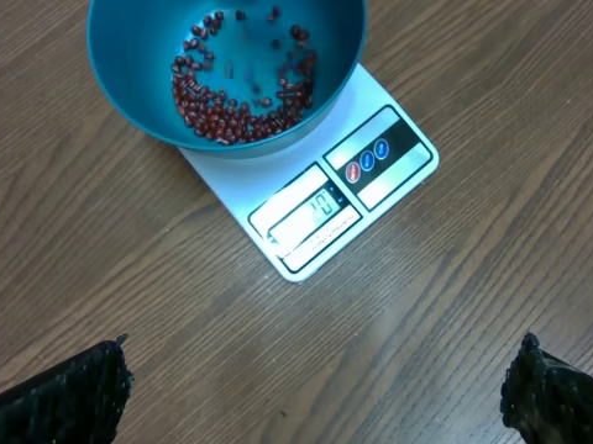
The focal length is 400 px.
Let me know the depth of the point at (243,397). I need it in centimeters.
It's about 29 cm away.
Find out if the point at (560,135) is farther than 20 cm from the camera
Yes.
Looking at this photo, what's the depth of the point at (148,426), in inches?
12 in, roughly.
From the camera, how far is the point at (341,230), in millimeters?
Close to 297 mm.
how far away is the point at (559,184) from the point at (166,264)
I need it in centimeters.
Somewhere around 32 cm.
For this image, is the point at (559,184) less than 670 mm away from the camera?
Yes.
